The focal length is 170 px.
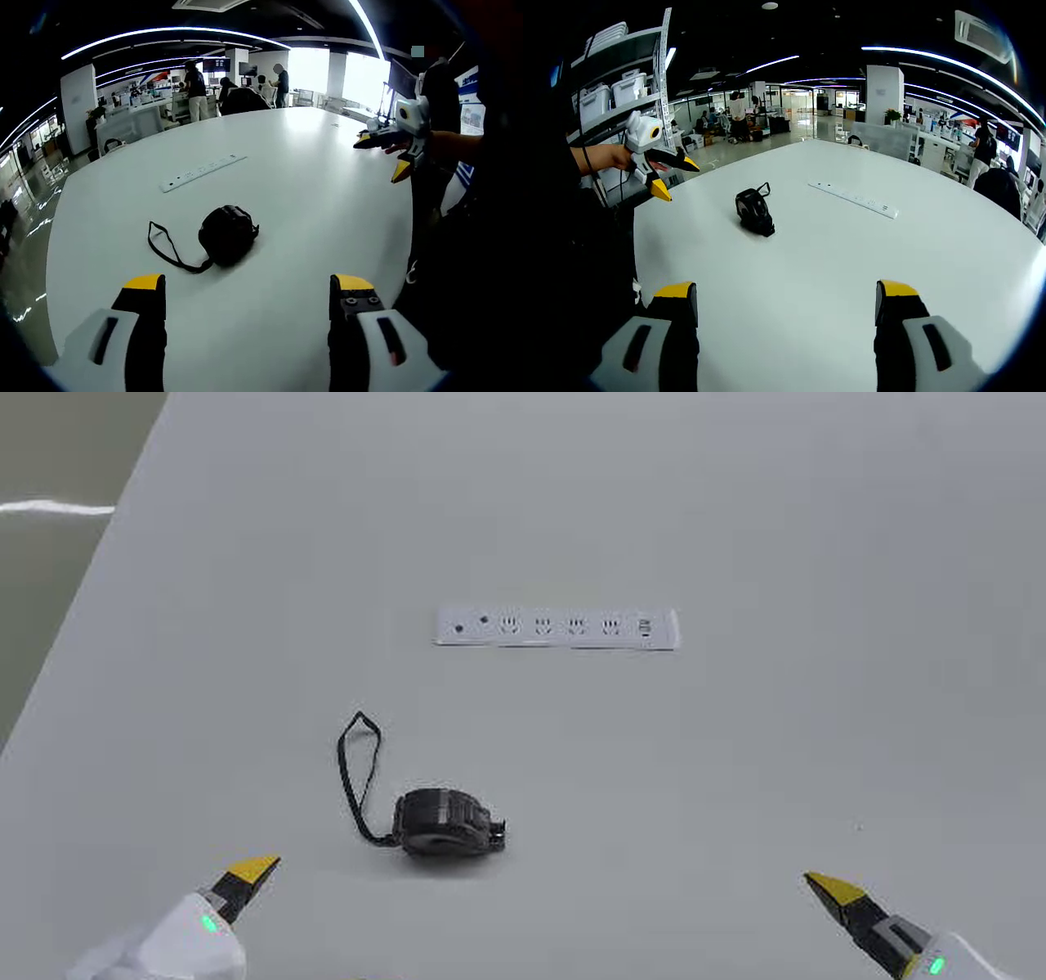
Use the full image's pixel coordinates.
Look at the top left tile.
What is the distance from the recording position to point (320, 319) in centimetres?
19.3

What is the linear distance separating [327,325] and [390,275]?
0.561 feet

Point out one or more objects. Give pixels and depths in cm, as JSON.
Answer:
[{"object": "tape measure", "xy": [227, 234], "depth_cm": 23.5}]

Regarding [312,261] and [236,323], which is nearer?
[236,323]

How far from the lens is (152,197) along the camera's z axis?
39.2 centimetres

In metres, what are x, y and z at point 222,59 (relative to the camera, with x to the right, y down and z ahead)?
(-0.732, -3.029, 2.869)

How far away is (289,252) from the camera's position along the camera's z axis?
11.52 inches

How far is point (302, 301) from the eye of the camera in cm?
22.0

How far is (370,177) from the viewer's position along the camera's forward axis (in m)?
0.522

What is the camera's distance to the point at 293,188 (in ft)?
1.459

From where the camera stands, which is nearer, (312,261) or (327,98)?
(312,261)

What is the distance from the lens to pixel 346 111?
2.778m

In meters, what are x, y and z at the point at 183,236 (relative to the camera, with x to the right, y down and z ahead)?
(-0.138, 0.076, 0.307)

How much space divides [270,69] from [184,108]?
4.749 metres

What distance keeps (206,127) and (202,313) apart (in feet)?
2.907

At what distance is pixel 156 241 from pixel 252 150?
457 mm

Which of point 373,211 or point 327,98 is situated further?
point 327,98

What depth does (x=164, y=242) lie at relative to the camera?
0.951 ft
